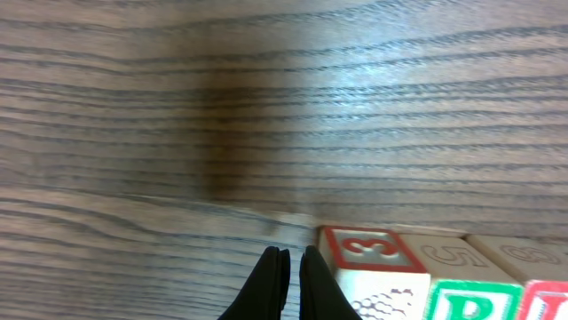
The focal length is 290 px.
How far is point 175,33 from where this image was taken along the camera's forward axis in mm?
99

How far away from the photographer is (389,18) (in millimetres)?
100

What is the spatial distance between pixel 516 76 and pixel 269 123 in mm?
93

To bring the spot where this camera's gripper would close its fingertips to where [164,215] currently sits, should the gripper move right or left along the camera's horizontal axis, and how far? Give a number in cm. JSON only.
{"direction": "left", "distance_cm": 4.7}

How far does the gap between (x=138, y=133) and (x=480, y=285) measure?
127 mm

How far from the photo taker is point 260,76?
10.3cm

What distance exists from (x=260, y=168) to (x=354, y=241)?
0.044 meters

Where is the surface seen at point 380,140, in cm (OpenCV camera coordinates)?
(3.6, -0.8, 10.9)

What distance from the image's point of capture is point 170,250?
0.117m

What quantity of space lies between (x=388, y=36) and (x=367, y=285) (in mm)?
84

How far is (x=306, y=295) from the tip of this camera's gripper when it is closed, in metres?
0.028

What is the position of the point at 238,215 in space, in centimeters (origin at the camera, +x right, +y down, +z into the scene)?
(-1.9, 2.1, 11.4)

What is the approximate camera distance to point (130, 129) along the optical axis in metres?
0.106

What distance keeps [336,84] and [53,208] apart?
119mm

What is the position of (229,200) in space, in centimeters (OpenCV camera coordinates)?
(-2.2, 1.5, 11.3)

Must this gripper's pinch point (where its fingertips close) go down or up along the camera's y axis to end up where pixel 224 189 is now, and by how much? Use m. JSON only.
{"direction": "up", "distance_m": 0.023}

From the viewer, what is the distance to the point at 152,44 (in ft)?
0.326

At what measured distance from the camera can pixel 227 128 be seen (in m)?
0.107

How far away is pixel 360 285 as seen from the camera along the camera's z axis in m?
0.089

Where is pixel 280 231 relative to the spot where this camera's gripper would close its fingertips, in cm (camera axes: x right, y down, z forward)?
(-0.1, -0.5, 2.1)

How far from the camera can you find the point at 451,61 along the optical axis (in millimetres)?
104

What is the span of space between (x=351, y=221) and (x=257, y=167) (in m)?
0.043
